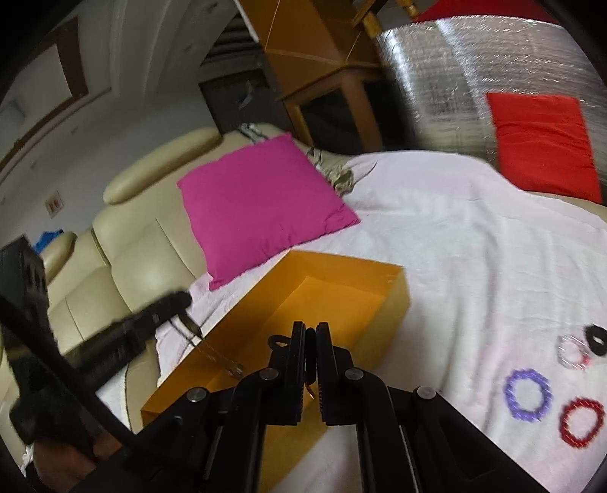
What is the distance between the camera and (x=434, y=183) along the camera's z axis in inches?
18.65

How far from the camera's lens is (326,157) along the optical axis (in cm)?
85.6

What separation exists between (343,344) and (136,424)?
42.1cm

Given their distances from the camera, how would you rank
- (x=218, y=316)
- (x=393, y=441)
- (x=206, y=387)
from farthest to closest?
(x=218, y=316) → (x=206, y=387) → (x=393, y=441)

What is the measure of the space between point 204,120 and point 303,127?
3.65 meters

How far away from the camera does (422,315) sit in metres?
0.26

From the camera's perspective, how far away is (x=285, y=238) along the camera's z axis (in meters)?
0.52

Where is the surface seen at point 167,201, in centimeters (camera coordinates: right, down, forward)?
(-46.8, -22.1, 65.7)

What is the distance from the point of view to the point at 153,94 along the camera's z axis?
256.3 centimetres

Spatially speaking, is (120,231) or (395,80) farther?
(395,80)

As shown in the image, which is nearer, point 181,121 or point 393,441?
point 393,441

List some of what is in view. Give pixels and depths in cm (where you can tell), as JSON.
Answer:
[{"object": "watch", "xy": [213, 348]}, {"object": "box", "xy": [341, 280], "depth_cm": 34.2}]

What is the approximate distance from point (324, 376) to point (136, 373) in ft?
1.84

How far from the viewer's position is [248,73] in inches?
135.87

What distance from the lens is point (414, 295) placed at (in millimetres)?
288

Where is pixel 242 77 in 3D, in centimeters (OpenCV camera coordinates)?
(-131.4, -385.5, 343.2)

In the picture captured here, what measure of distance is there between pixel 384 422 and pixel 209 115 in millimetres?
4734

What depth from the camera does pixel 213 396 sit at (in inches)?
2.70
